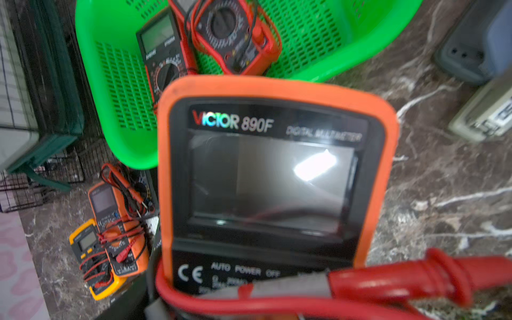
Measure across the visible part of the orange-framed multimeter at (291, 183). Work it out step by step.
Real span ≈ 7.7 cm
Edge pixels: (158, 185), (387, 182)
Span in pixels = √((387 − 158)² + (185 − 182)²) = 229 px
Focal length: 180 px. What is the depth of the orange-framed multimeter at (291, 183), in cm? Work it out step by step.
Depth = focal length × real span / span in pixels = 180 × 7.7 / 229 = 6.1 cm
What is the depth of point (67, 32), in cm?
27.8
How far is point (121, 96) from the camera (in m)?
0.270
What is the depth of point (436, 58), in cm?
20.3
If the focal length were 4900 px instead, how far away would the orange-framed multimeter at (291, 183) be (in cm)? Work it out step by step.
Depth = focal length × real span / span in pixels = 4900 × 7.7 / 229 = 164.8 cm
